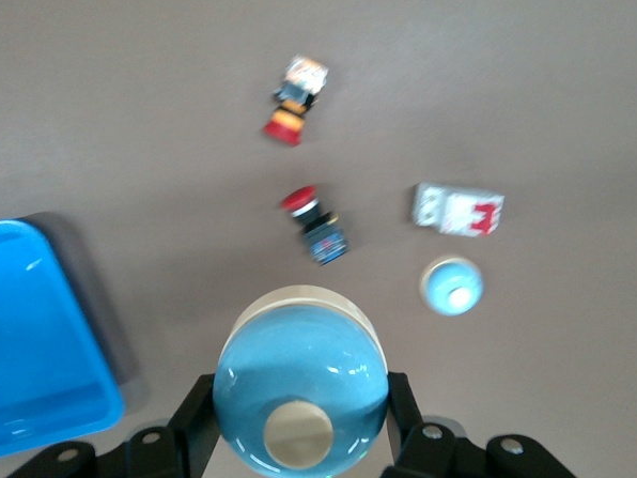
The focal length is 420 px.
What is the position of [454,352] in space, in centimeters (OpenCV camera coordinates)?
(16.4, 13.7, 49.3)

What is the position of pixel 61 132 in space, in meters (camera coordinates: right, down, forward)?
(-0.262, -0.109, 0.425)

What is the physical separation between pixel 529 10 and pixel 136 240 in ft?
1.52

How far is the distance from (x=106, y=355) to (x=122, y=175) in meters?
0.22

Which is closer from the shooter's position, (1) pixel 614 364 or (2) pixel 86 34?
(2) pixel 86 34

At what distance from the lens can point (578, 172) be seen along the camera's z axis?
0.43 meters

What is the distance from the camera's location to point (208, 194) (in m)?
0.44

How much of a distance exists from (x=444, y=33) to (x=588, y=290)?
1.085ft

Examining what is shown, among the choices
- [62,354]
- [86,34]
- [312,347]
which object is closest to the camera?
[312,347]

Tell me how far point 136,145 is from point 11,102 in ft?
0.41

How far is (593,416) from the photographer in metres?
0.52

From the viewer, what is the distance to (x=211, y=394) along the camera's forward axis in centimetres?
14.2

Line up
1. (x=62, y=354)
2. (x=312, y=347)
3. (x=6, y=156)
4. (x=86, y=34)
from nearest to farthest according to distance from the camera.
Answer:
(x=312, y=347)
(x=86, y=34)
(x=6, y=156)
(x=62, y=354)

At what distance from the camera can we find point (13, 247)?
0.46 metres

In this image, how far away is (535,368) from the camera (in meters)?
0.50

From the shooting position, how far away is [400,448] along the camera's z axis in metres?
0.12

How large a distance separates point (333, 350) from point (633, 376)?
555 mm

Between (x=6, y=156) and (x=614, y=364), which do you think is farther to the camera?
(x=614, y=364)

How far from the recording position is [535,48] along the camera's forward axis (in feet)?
1.31

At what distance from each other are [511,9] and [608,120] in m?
0.15

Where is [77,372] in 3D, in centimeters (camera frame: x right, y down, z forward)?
(-28.9, 16.0, 49.8)

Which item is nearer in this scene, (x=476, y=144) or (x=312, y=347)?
(x=312, y=347)

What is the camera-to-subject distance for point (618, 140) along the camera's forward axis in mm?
423
